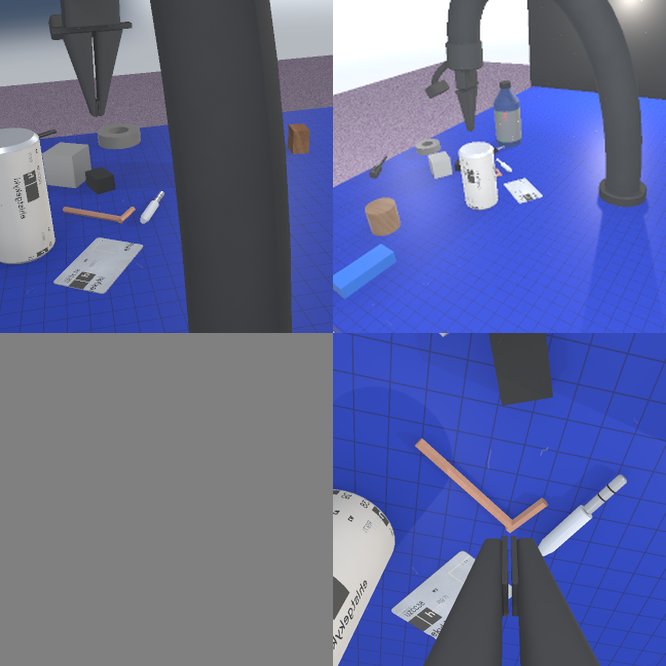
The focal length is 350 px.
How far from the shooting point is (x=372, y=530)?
206 millimetres

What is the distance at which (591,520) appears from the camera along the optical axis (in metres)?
0.222

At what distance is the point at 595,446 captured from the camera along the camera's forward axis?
0.196 m

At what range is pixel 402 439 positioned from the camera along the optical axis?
20.0cm

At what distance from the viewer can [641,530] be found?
224 mm

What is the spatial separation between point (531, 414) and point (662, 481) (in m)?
0.087

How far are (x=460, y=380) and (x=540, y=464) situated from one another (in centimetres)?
6.4

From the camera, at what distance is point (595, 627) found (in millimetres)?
272

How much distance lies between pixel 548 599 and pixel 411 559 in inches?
7.26

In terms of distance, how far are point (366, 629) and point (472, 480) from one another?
6.53 inches

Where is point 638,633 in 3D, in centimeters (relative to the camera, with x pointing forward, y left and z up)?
(27.4, -10.9, -10.5)

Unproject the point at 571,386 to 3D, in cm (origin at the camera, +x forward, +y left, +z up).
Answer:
(18.0, -3.7, 5.8)

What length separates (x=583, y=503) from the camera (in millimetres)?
216

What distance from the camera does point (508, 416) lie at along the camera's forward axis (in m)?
0.190

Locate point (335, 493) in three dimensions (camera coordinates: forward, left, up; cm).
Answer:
(21.0, 9.7, 0.3)

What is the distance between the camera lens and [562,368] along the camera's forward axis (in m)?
0.176

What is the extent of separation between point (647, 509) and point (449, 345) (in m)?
0.147
